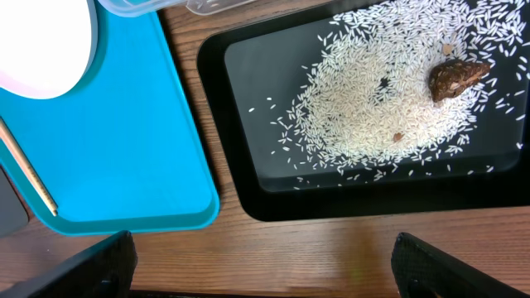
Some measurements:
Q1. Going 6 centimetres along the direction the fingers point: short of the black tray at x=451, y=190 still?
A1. yes

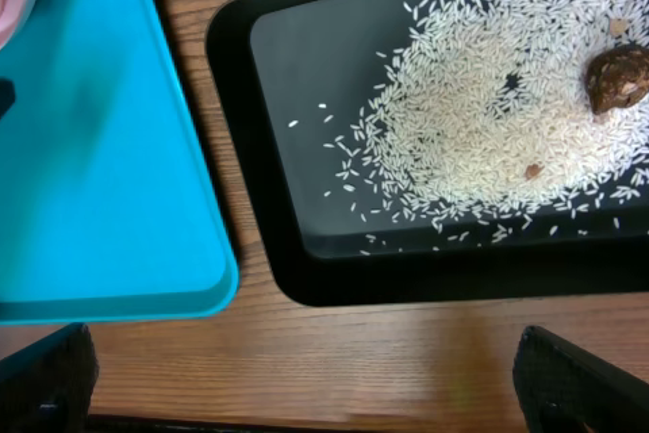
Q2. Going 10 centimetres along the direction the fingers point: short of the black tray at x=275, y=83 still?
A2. yes

